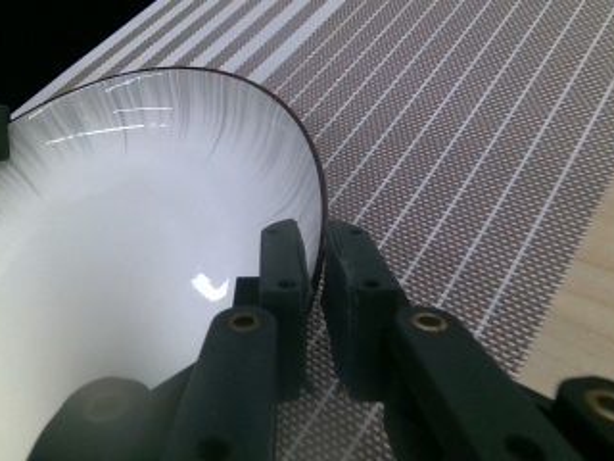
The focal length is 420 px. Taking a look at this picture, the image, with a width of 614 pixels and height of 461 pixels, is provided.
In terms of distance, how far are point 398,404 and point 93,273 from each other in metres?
0.136

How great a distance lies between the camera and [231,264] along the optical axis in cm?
14.6

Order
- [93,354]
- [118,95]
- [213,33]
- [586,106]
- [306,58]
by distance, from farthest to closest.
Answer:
[213,33] > [306,58] > [118,95] > [586,106] > [93,354]

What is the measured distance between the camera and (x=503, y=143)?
0.529 ft

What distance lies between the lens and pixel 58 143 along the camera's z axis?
18.6 cm

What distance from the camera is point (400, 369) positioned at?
0.067 metres

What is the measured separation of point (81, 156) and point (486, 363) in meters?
0.188

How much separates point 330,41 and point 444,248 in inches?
5.47

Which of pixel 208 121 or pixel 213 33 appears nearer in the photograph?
pixel 208 121

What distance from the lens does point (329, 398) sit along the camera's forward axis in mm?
120

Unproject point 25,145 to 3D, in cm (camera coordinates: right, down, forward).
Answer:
(-13.1, -4.0, 18.3)

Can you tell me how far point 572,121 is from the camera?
161 mm

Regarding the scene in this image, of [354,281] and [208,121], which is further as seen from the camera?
[208,121]

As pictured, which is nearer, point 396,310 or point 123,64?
point 396,310

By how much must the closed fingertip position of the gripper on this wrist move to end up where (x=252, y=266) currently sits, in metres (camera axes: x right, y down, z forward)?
(-0.018, 0.006, 0.028)

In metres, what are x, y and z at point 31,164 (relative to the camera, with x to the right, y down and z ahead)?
(-0.128, -0.031, 0.183)

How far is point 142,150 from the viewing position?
18.2 centimetres

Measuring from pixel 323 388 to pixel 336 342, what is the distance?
0.043 meters

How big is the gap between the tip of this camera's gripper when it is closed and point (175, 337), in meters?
0.055

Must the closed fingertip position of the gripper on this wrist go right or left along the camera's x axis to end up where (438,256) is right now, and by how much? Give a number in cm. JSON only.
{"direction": "right", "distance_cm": 4.3}

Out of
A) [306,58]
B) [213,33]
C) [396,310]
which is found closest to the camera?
[396,310]

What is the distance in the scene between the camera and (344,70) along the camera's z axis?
20.7 centimetres

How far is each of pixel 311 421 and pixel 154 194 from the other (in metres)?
0.110

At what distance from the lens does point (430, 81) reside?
189 millimetres

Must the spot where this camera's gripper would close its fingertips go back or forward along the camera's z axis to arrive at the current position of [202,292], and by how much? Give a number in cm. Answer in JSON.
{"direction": "forward", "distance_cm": 3.0}

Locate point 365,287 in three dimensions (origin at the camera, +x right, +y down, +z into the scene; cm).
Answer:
(1.1, 1.1, 7.9)

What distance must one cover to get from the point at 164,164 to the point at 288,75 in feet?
0.267
